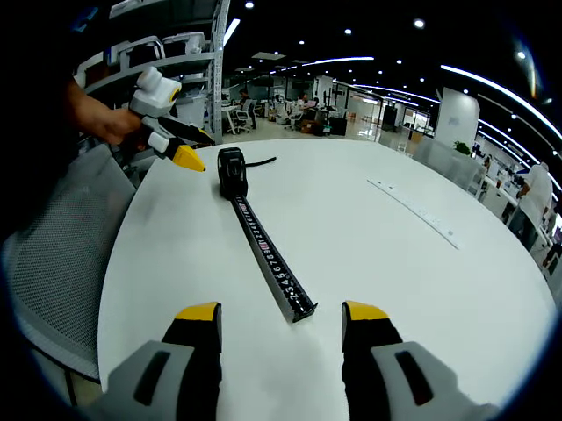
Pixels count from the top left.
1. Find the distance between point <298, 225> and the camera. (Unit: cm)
Approximately 28.3 cm.
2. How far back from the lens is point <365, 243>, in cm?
Approximately 25.7 cm.
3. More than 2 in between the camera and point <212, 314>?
Yes.
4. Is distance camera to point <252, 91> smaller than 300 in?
Yes.
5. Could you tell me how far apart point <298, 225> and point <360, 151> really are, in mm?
Approximately 607 mm.
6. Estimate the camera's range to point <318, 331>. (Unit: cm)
Approximately 15.2 cm.
